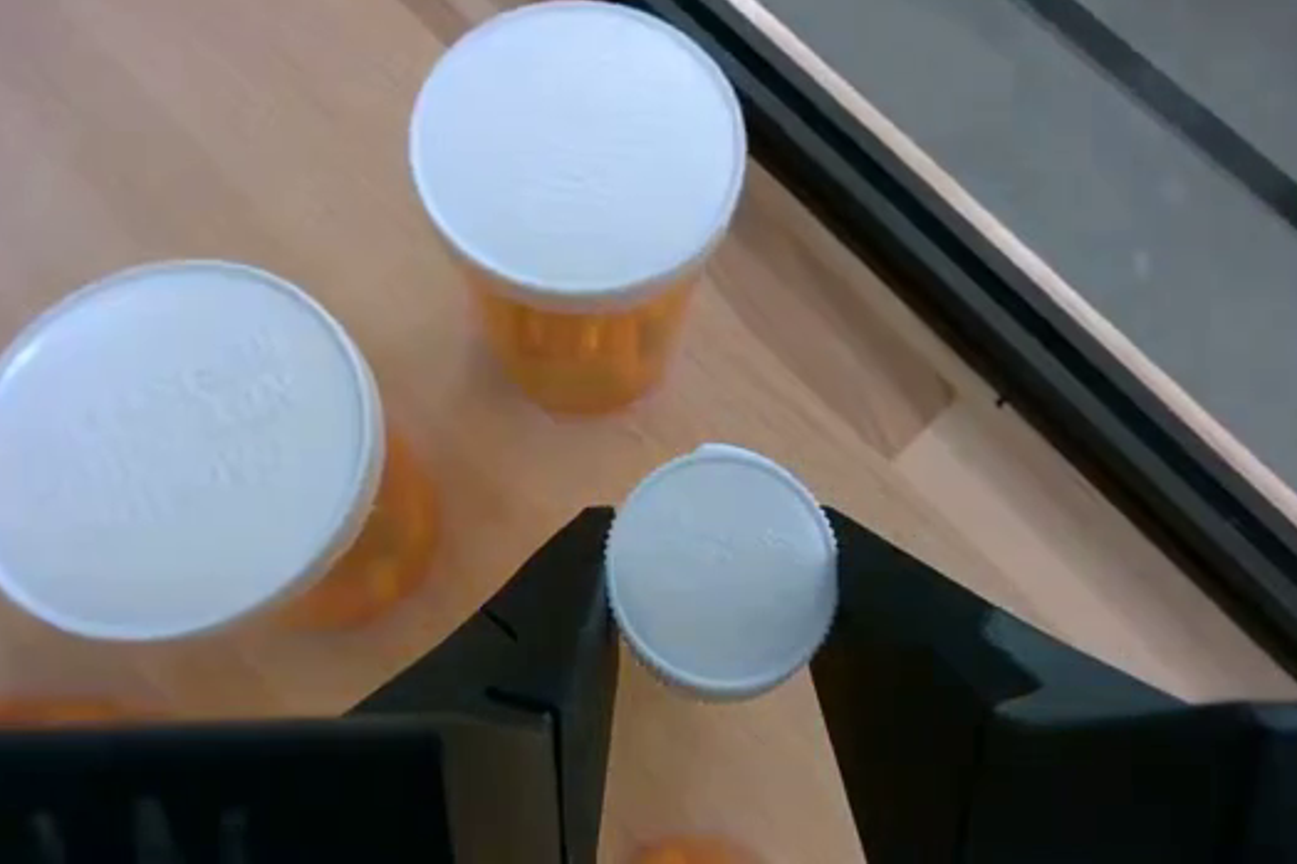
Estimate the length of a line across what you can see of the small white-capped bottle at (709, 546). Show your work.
Real span ~ 2.8 cm
Edge pixels: (669, 464), (778, 683)
Span in pixels = sqrt((778 - 669)**2 + (683 - 464)**2) = 245 px
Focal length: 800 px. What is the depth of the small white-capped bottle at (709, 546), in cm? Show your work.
Distance = focal length * real span / span in pixels = 800 * 2.8 / 245 = 9.1 cm
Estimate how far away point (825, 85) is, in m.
0.233
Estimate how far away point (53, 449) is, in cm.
8.9
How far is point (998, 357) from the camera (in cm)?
21.6
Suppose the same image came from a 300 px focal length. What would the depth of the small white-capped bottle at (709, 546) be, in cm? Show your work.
Distance = focal length * real span / span in pixels = 300 * 2.8 / 245 = 3.4 cm
